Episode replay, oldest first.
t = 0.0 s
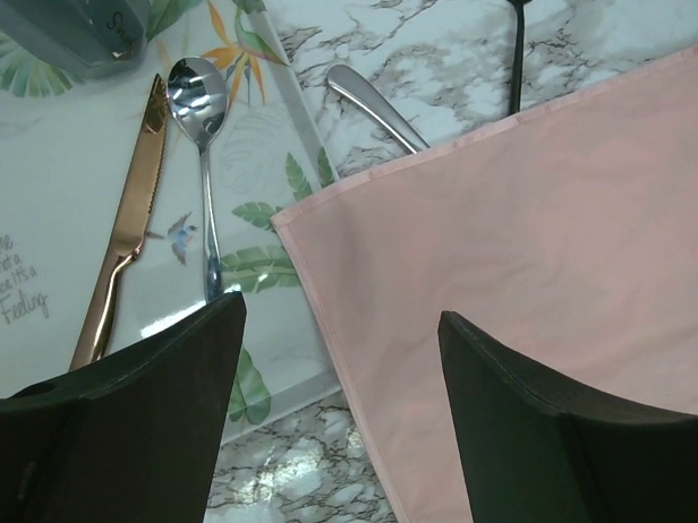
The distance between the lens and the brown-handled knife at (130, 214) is twenty-eight centimetres.
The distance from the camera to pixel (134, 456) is eight centimetres.
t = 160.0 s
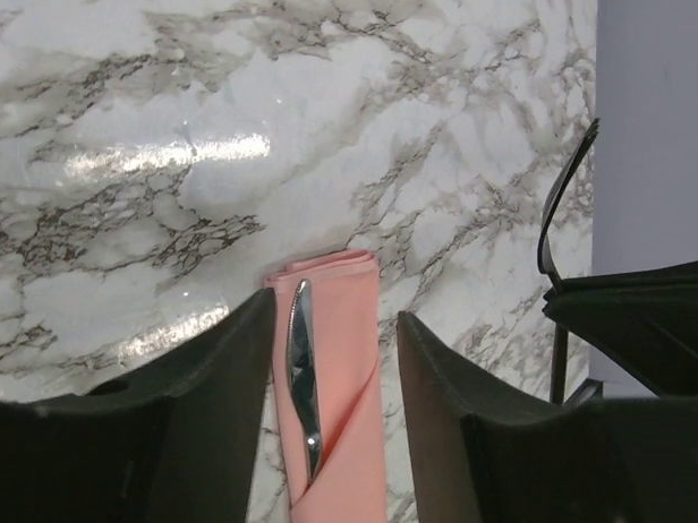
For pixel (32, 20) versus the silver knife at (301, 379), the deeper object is the silver knife at (301, 379).
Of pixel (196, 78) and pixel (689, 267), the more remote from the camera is pixel (196, 78).
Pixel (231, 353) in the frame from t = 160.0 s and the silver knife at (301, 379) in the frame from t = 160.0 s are nineteen centimetres apart.
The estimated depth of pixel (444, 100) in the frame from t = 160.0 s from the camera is thirty-eight centimetres.
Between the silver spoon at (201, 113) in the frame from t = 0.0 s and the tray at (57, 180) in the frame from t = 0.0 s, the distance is ten centimetres.
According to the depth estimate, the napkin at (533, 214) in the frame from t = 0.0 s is thirty-two centimetres from the camera.
